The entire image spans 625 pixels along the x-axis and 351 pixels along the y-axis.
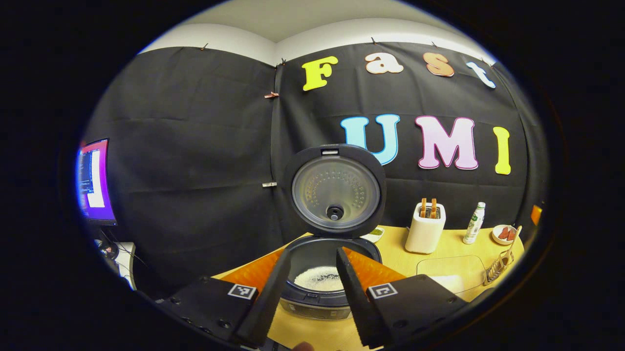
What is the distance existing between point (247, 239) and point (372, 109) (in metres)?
1.191

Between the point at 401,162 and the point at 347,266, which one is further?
the point at 401,162

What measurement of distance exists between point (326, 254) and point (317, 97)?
961mm

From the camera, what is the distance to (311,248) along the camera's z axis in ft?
1.236

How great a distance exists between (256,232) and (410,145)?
1.120m

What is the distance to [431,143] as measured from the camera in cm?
61.1

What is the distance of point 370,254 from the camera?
29.5 centimetres

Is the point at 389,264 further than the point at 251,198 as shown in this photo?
No

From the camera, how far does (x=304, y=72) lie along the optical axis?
2.987 feet

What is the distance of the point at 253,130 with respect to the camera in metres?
0.934

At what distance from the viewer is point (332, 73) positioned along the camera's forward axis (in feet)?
2.663

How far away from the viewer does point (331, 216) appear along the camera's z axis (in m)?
0.377

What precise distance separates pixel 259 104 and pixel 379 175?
1.000 metres

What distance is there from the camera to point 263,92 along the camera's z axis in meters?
0.955

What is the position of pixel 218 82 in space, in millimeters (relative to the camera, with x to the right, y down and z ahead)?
(-585, -659, 671)

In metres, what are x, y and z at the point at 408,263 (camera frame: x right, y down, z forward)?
(0.328, 0.341, 0.374)

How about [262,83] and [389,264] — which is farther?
[262,83]
